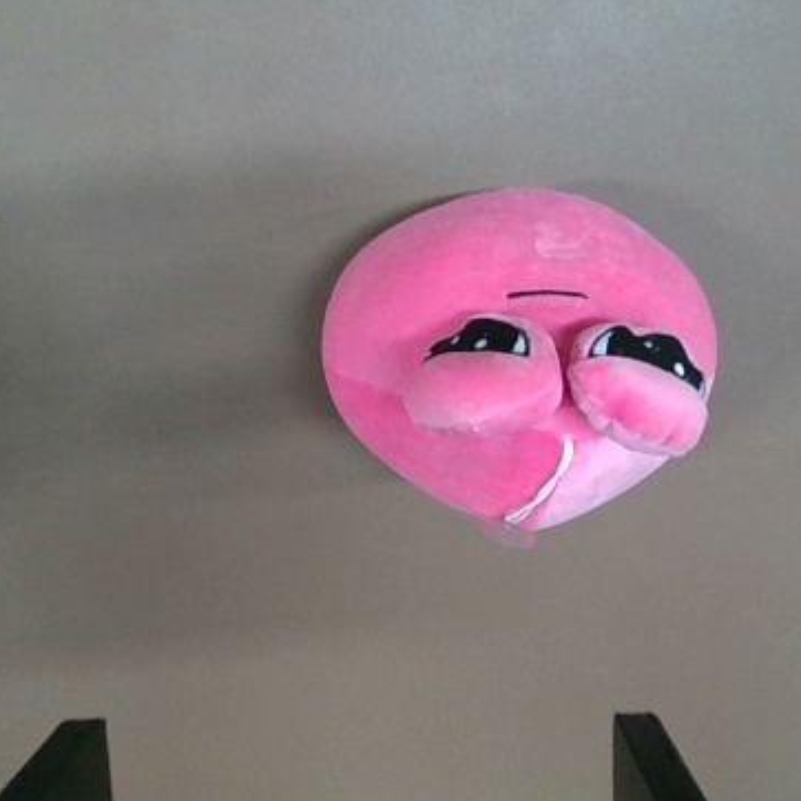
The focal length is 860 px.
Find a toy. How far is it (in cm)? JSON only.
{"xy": [518, 344], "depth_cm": 31.1}
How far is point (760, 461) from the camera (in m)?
0.511
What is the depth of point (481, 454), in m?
0.361
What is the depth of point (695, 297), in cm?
39.8
